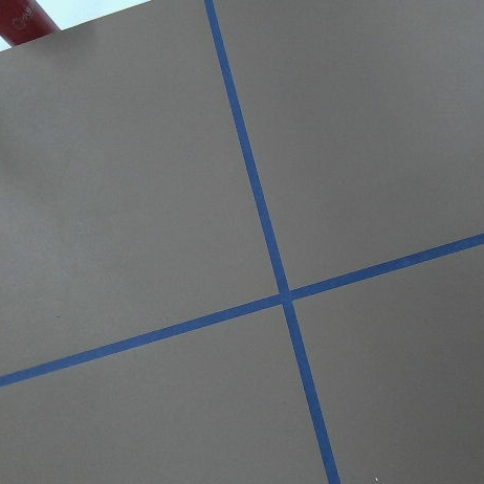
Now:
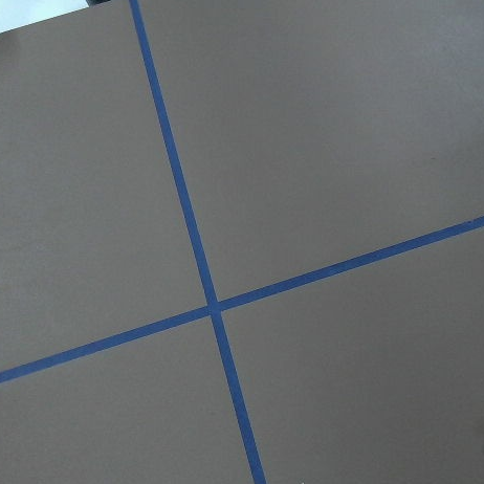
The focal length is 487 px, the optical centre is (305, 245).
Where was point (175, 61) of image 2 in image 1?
[247, 48]
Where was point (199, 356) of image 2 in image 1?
[271, 345]
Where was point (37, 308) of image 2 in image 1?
[114, 292]
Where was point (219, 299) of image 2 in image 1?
[291, 287]
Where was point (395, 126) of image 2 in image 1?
[475, 111]
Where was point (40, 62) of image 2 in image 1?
[116, 52]
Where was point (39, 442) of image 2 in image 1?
[116, 423]
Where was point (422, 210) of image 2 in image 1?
out of view
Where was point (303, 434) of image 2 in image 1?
[376, 428]
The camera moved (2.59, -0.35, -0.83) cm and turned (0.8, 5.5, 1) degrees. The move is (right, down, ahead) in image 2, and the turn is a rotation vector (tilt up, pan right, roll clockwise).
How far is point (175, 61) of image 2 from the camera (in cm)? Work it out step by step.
Same point in image 1: (247, 48)
Lens distortion: small
Corrected for the turn = (247, 48) rotated by (-0.8, -5.5, -1) degrees = (196, 54)
Shift in x = 196 - 175 = 21 px
Pixels from centre = 196 - 305 = -109 px
Depth = (focal length × move right - pixels from centre × move ahead) / shift = (487 × 2.59 - (-109) × (-0.83)) / 21 = (1261.33 - 90.47) / 21 = 1170.86 / 21 = 55.8 cm
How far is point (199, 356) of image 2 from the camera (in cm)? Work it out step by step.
Same point in image 1: (271, 345)
Lens distortion: small
Corrected for the turn = (271, 345) rotated by (-0.8, -5.5, -1) degrees = (225, 354)
Shift in x = 225 - 199 = 26 px
Pixels from centre = 225 - 305 = -80 px
Depth = (focal length × move right - pixels from centre × move ahead) / shift = (487 × 2.59 - (-80) × (-0.83)) / 26 = (1261.33 - 66.4) / 26 = 1194.93 / 26 = 46.0 cm
